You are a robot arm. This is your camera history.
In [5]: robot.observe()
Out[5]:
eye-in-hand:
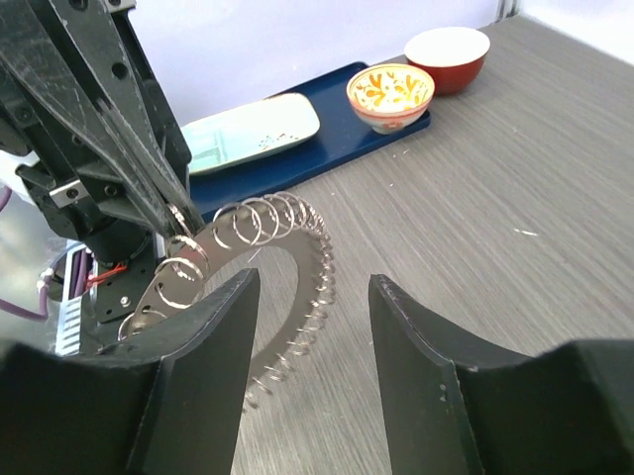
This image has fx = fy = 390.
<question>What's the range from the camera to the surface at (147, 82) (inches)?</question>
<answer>8.2 inches.</answer>
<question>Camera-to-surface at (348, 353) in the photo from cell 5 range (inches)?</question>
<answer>13.7 inches.</answer>
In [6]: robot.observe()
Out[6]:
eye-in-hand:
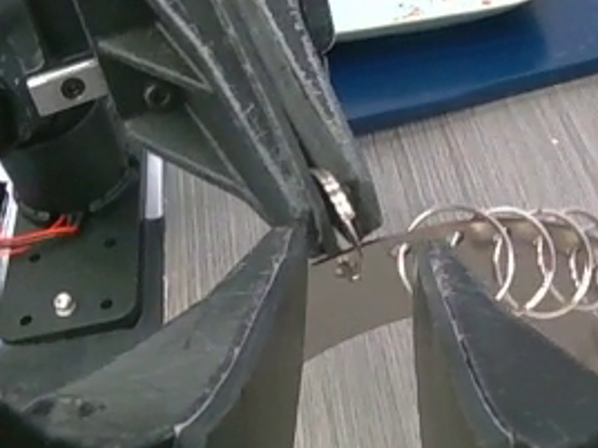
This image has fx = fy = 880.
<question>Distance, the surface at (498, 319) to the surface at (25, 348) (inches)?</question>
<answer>14.5 inches.</answer>
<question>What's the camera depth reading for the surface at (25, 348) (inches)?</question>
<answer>17.2 inches.</answer>
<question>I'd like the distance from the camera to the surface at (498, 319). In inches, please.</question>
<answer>4.1 inches.</answer>
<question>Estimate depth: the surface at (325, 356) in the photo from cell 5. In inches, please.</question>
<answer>13.8 inches.</answer>
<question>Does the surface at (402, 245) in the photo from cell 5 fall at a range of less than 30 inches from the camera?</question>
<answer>Yes.</answer>
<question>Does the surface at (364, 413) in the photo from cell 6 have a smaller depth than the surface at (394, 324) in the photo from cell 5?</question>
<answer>No.</answer>
